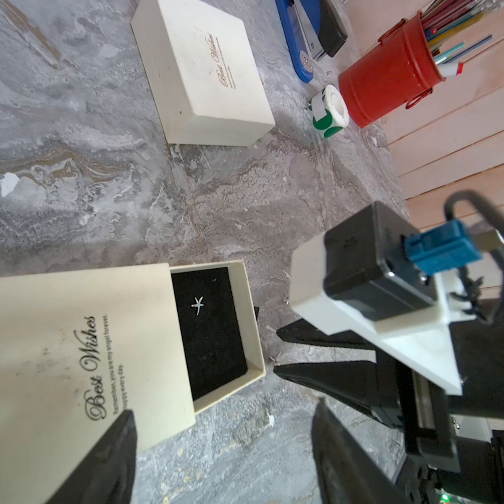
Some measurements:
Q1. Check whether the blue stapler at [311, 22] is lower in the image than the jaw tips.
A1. no

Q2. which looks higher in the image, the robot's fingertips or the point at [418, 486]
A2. the robot's fingertips

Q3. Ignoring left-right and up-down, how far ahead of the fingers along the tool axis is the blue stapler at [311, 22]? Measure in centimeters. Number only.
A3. 36.3

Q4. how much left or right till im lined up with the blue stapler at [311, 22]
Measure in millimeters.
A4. right by 106

